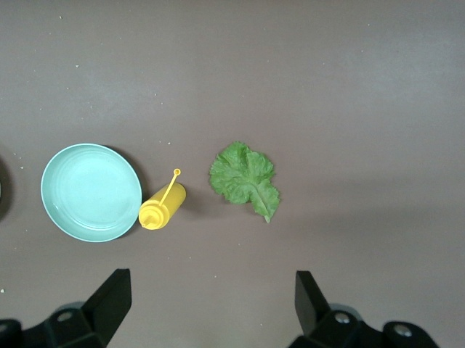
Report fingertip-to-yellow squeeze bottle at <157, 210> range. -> approx. 26.9 centimetres
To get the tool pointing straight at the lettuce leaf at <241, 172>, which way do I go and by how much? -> 2.8 centimetres to the right / 2.1 centimetres up
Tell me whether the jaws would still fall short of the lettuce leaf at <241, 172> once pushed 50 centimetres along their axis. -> no
